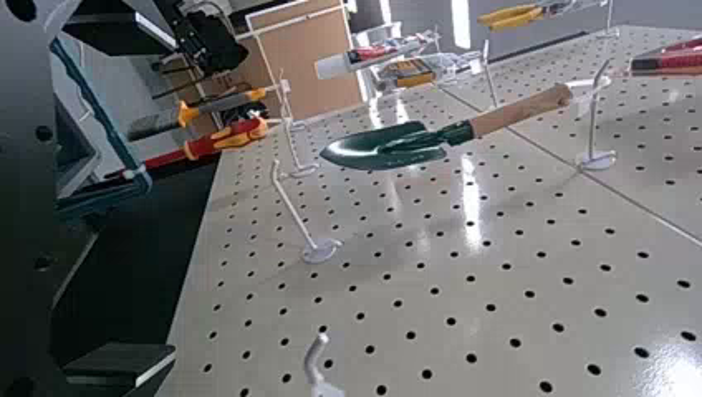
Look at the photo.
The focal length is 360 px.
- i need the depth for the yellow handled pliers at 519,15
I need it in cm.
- About 57.7 cm
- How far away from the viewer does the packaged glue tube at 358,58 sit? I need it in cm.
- About 57.4 cm
